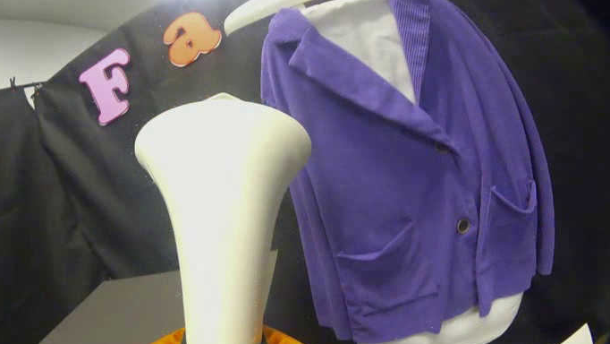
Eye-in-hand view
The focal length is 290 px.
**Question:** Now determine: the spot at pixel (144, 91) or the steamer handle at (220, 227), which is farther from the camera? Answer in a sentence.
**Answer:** Between the spot at pixel (144, 91) and the steamer handle at (220, 227), the object deeper in the scene is the spot at pixel (144, 91).

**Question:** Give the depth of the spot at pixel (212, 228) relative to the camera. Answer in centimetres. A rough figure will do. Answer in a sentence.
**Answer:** From the viewpoint of this photo, the spot at pixel (212, 228) is 11 centimetres away.

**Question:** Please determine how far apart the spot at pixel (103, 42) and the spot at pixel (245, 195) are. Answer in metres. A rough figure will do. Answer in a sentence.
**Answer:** The spot at pixel (245, 195) lies at a distance from the spot at pixel (103, 42) of about 1.28 metres.

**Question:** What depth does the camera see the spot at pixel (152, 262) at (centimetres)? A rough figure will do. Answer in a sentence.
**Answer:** In camera coordinates, the spot at pixel (152, 262) has a depth of 101 centimetres.

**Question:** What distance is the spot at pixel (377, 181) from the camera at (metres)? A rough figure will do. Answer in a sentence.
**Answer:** Along the camera's viewing axis, the spot at pixel (377, 181) is 0.39 metres out.

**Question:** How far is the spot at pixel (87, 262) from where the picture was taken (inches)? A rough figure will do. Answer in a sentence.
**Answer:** The camera is separated from the spot at pixel (87, 262) by 35 inches.

